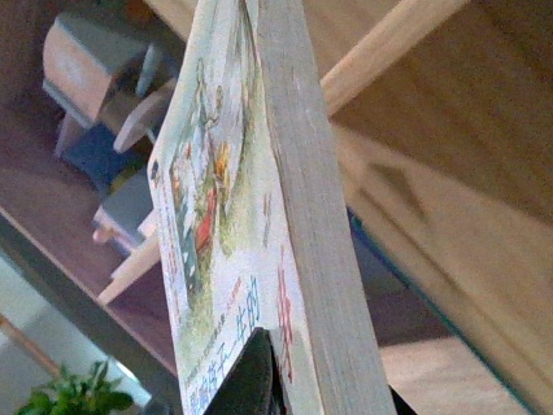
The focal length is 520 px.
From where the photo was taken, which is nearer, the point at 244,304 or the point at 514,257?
the point at 244,304

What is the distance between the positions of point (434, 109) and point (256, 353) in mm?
262

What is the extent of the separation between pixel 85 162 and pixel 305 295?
77.6 centimetres

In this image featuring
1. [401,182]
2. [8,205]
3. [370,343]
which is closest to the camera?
[370,343]

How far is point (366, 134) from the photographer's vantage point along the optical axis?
0.928ft

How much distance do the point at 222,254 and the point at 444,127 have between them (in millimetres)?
221

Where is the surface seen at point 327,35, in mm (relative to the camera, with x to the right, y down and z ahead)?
(28, -96, 295)

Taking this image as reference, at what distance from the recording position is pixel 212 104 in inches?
5.81

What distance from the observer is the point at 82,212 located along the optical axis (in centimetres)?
79.3

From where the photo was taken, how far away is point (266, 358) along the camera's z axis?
0.286 ft

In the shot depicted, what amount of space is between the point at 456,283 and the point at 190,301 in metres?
0.182

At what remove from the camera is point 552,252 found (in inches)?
12.88

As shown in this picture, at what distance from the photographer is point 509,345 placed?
1.000 ft

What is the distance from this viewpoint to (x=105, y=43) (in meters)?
0.476

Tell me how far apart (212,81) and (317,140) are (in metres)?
0.074

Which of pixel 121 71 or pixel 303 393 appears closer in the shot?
pixel 303 393

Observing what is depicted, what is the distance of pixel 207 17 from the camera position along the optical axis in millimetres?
148

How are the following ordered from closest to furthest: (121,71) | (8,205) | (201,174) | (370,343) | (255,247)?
(370,343) → (255,247) → (201,174) → (121,71) → (8,205)

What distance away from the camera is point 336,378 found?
0.068 metres

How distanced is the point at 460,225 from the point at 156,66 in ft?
1.041

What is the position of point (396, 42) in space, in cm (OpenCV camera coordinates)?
(5.0, -6.9, 22.1)

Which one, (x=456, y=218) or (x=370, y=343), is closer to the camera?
(x=370, y=343)

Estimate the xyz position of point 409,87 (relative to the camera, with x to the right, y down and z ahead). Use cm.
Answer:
(7.8, -7.0, 31.2)
